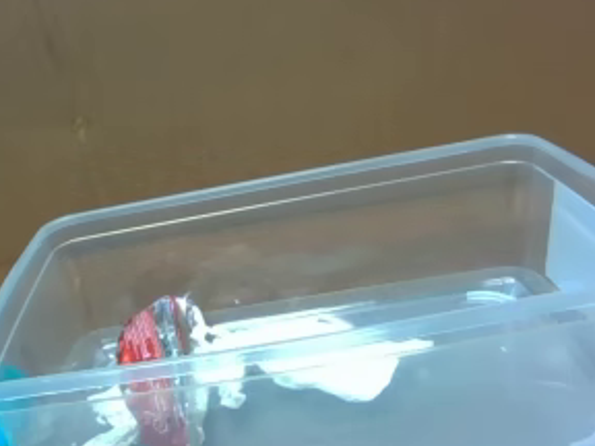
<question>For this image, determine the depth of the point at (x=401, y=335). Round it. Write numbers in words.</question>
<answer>Twenty-seven centimetres.</answer>
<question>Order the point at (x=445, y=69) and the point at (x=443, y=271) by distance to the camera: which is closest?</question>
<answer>The point at (x=443, y=271).</answer>
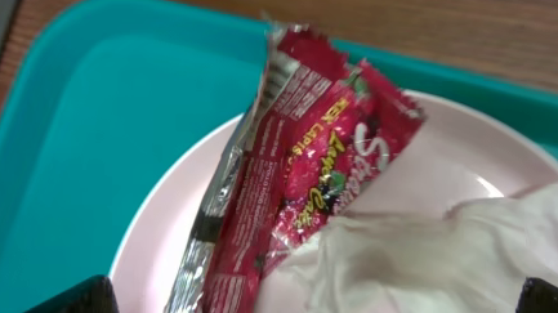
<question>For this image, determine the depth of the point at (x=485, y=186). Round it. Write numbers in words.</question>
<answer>Fourteen centimetres.</answer>
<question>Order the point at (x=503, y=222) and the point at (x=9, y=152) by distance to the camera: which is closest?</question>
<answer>The point at (x=503, y=222).</answer>
